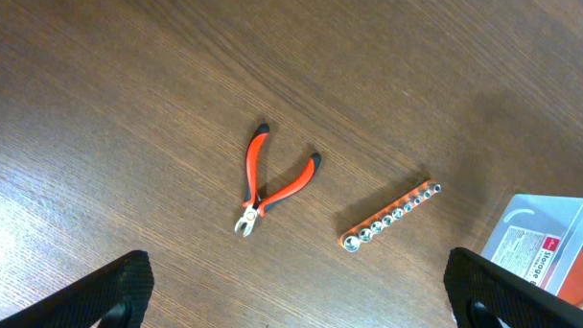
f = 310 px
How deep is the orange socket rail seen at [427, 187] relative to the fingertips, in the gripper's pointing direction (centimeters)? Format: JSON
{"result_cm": 21}
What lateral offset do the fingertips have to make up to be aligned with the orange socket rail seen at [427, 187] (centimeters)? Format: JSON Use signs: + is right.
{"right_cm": 14}
